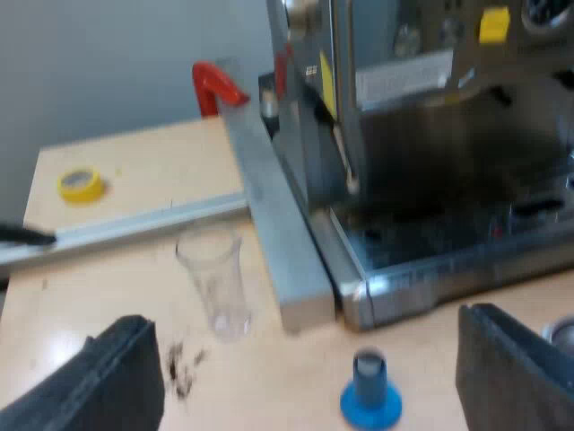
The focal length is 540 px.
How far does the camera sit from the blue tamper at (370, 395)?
16.5 in
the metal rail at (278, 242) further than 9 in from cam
Yes
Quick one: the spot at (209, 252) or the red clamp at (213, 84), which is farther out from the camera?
The red clamp at (213, 84)
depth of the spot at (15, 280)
24.4 in
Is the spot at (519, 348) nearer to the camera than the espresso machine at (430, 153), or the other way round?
The spot at (519, 348)
